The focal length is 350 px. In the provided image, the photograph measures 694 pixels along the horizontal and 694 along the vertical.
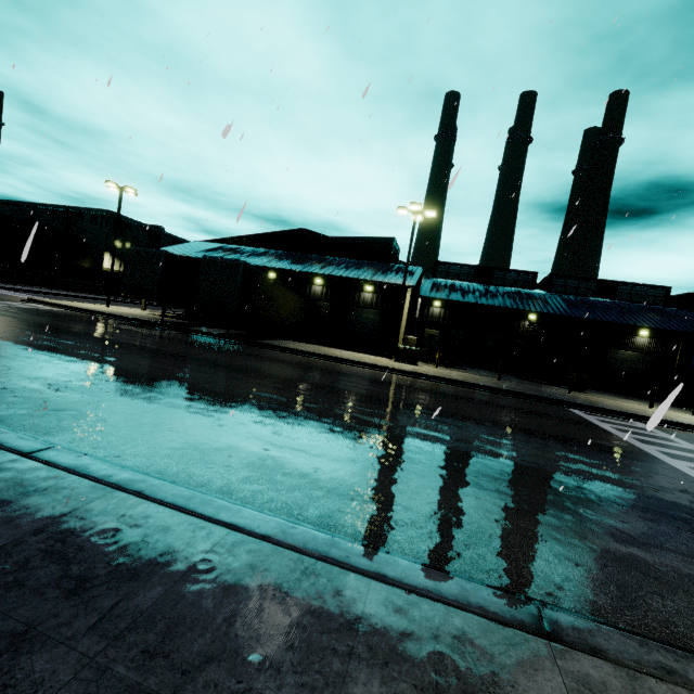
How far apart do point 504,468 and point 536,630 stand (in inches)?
171

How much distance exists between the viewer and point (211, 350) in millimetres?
15547

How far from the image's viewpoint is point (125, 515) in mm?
2971

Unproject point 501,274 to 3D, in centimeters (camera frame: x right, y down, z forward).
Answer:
(1695, -791, 3806)

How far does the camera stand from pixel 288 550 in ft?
9.43

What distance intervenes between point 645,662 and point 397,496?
2.72 metres

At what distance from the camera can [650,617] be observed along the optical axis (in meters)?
3.17

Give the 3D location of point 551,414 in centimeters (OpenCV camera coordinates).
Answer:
(788, 261, 1338)

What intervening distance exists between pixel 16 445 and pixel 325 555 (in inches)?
143

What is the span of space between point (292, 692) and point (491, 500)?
13.3ft

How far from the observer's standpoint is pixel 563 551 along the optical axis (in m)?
4.02

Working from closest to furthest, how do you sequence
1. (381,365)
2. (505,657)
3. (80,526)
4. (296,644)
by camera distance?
(296,644), (505,657), (80,526), (381,365)

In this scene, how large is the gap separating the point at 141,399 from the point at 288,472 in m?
4.03

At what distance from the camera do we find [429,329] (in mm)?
37000

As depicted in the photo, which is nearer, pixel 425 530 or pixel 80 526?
pixel 80 526

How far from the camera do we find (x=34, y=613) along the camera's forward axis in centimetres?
199

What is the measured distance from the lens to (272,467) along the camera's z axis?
493 centimetres

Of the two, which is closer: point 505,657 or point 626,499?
point 505,657

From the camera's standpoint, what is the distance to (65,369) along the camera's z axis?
8.38 m

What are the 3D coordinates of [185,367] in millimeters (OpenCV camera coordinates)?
(-5105, 636, 11000)

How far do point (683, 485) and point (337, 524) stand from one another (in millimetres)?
7994

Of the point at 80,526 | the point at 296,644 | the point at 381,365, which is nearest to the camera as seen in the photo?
the point at 296,644

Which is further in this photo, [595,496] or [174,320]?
[174,320]
